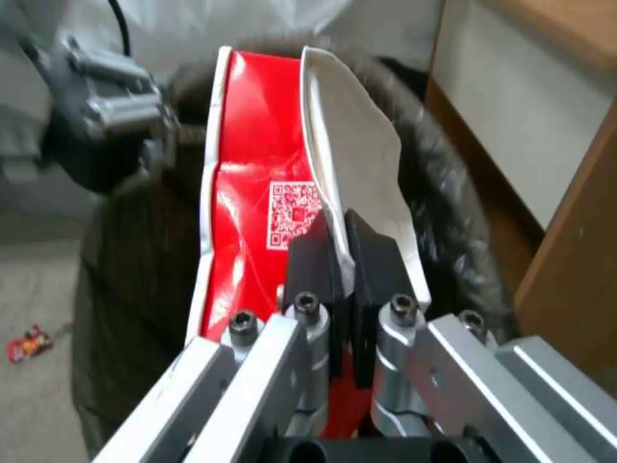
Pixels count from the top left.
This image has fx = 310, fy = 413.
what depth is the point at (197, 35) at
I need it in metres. 0.525 m
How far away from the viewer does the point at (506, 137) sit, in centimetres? 43.3 cm
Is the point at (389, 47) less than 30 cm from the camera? No
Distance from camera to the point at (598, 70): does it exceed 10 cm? Yes
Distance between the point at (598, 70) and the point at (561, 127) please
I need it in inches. 2.2 in
